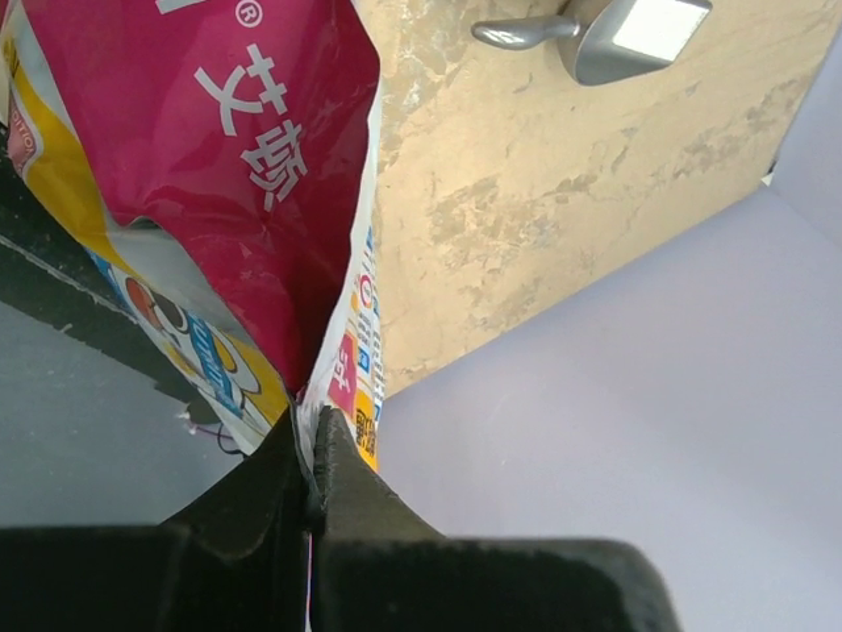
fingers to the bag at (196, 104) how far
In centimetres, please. 8.5 cm
